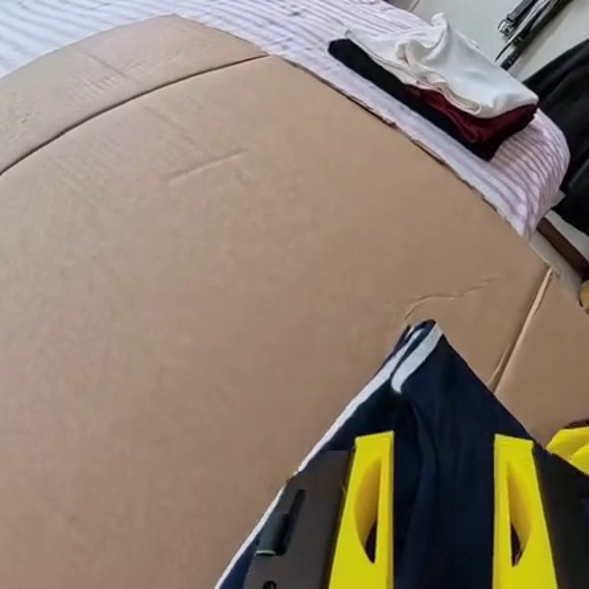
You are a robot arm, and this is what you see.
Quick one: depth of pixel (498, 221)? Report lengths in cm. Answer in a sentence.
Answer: The estimated depth of pixel (498, 221) from the camera is 53.0 cm.
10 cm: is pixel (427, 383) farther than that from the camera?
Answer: Yes
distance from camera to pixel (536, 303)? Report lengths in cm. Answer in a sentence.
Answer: Along the camera's viewing axis, pixel (536, 303) is 45.3 cm out.
